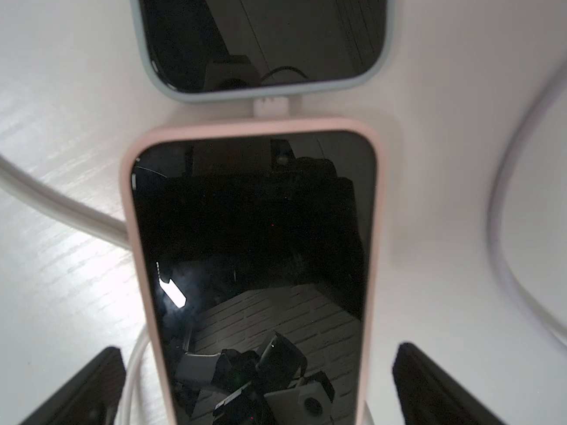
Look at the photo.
Forward gap along the approach axis between gripper tips and the pink-cased phone at pixel (270,127)?
Answer: About 1.0in.
For this frame, decide whether the end effector is aligned with the pink-cased phone at pixel (270,127) to within 1in. Yes or no?
Answer: No.
